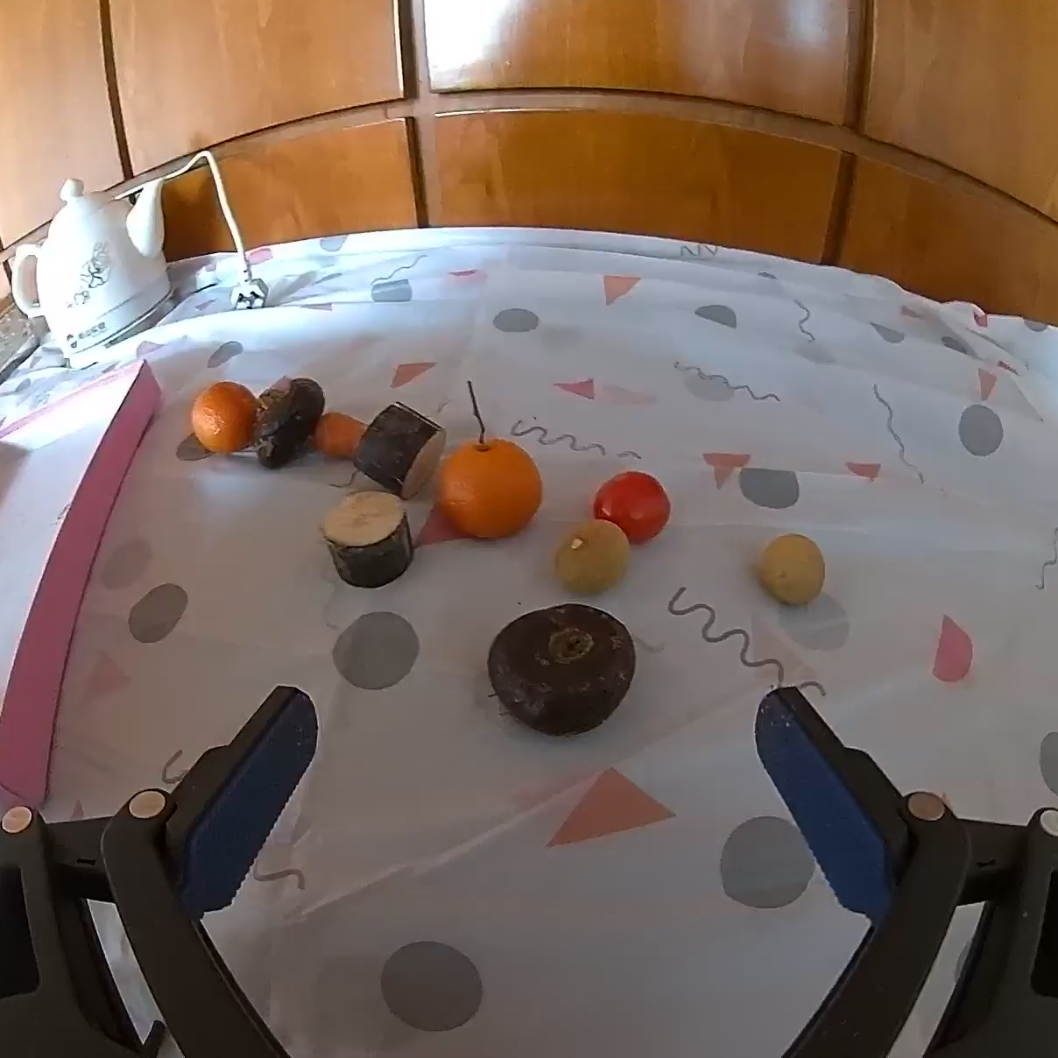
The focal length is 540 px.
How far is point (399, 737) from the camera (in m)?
0.157
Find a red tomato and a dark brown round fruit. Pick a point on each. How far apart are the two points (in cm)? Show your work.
Red tomato: pixel (631, 502), depth ≈ 20.5 cm
Dark brown round fruit: pixel (558, 664), depth ≈ 15.3 cm
Difference in the image plane ≈ 5.8 cm
Depth difference = 20.5 - 15.3 = 5.2 cm
Total distance = sqrt(difference in the image plane^2 + depth difference^2) = sqrt(5.8^2 + 5.2^2) = 7.8 cm
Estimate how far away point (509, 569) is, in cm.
20.7
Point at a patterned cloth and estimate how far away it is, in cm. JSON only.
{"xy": [466, 882], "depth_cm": 12.4}
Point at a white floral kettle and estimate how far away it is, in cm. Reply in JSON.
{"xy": [125, 285], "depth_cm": 37.3}
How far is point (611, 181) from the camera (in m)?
0.395
